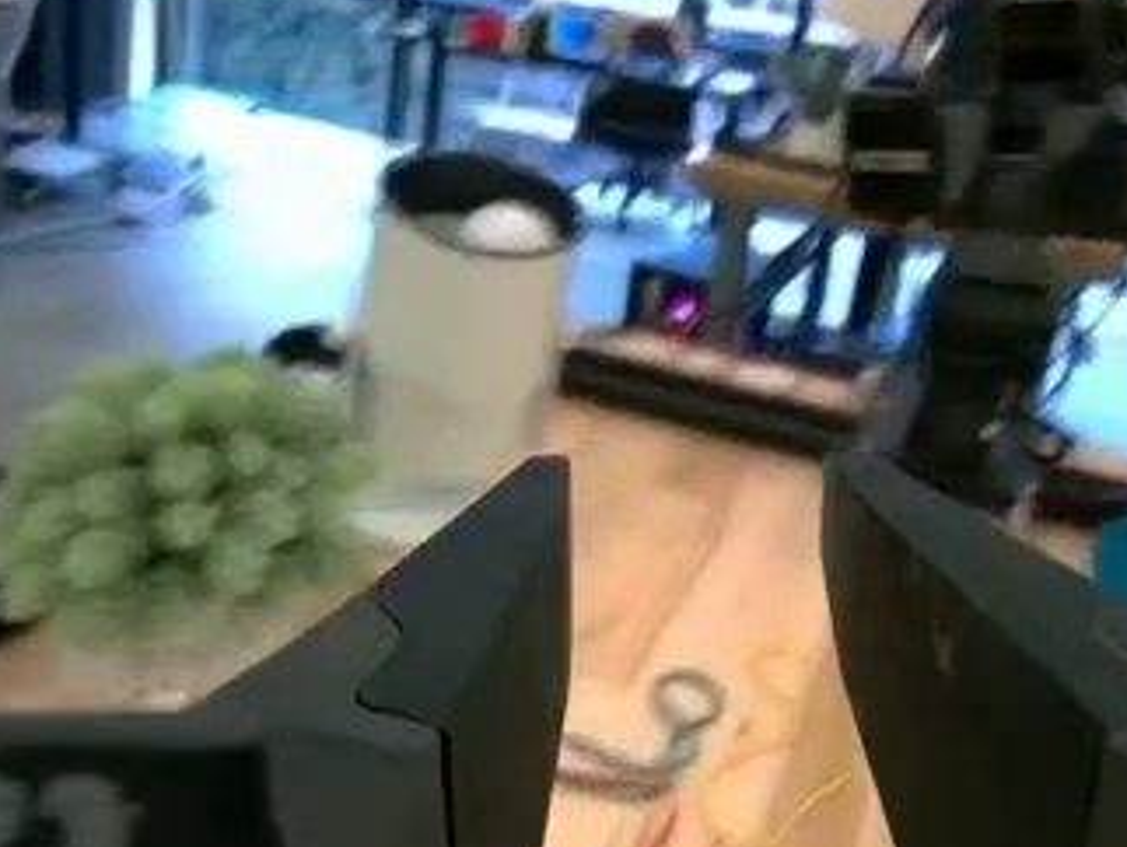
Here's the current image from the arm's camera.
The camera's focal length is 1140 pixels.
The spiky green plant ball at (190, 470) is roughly 12.6 cm across.
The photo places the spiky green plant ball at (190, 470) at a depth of 39.6 cm.
